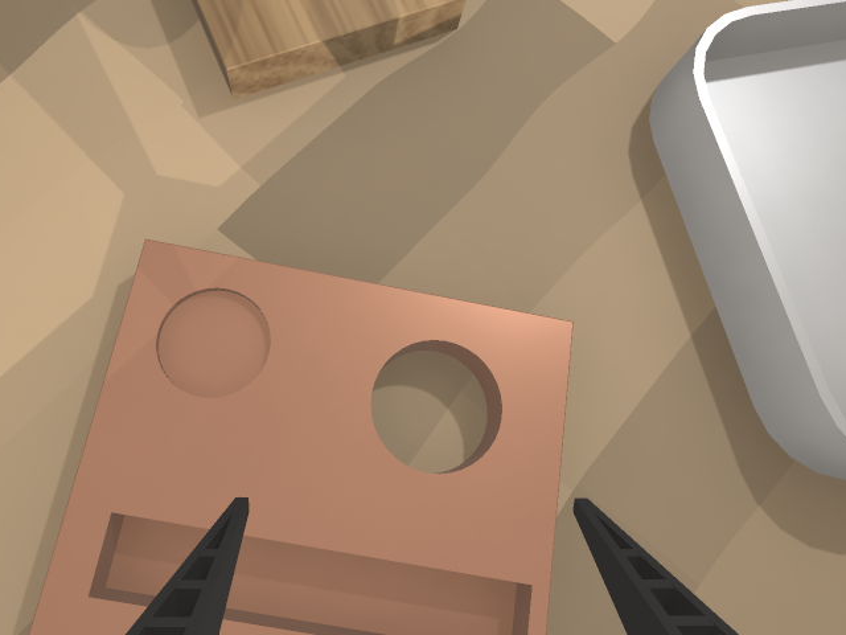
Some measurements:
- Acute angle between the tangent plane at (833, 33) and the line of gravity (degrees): 0
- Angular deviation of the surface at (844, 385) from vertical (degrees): 90
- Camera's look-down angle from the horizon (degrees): 73
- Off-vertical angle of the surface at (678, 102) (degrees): 0
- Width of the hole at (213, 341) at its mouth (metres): 0.036
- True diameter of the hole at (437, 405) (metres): 0.043
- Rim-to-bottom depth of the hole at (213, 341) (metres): 0.003
